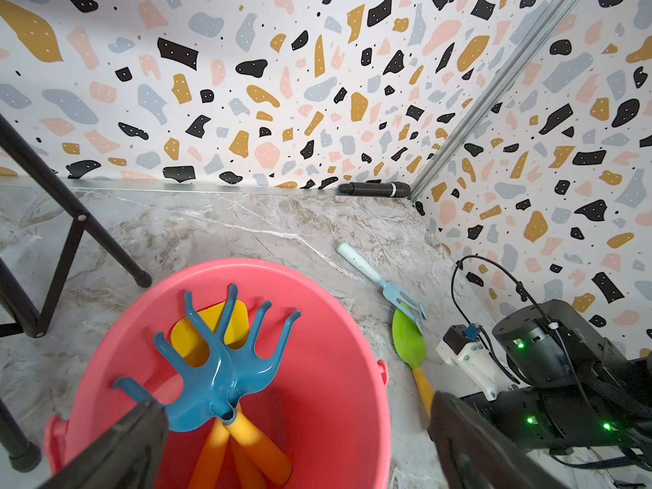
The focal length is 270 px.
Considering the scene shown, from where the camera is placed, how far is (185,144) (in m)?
0.46

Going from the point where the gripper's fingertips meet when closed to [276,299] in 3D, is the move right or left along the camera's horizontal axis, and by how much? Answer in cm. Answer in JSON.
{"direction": "left", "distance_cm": 4.0}

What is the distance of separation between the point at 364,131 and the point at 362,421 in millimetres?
549

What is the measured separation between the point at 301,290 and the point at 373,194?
1.761 ft

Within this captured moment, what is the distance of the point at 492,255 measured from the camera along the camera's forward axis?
2.371 feet

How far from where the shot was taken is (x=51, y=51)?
0.31m

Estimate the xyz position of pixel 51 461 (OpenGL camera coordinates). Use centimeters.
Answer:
(-14.4, -10.6, -12.5)

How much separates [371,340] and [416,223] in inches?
15.29

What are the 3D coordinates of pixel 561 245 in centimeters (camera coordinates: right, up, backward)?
(48.3, -0.4, -62.2)

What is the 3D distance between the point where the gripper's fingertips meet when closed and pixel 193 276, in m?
0.16

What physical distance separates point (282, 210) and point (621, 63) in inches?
25.66

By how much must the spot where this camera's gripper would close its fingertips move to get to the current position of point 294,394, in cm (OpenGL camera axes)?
(-2.8, -11.1, -22.1)

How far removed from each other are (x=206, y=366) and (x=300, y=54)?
45.0 centimetres

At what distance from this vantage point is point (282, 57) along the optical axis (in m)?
0.44

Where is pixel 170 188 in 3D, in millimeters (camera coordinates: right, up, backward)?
(-284, 95, -473)

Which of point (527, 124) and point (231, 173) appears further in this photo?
point (527, 124)

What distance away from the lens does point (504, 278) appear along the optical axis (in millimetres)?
705

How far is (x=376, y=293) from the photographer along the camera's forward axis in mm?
541

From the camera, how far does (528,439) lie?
0.30 metres

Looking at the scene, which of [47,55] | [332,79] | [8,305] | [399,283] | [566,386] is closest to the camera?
[8,305]

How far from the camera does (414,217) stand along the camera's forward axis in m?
0.77

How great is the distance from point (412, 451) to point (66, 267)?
0.47 meters

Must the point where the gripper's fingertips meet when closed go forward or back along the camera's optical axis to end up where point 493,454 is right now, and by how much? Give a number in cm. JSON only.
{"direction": "back", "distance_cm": 2.5}

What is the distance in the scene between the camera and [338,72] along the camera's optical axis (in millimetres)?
502

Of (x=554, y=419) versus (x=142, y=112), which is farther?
(x=142, y=112)

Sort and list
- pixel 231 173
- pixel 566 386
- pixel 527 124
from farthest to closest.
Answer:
pixel 527 124
pixel 231 173
pixel 566 386
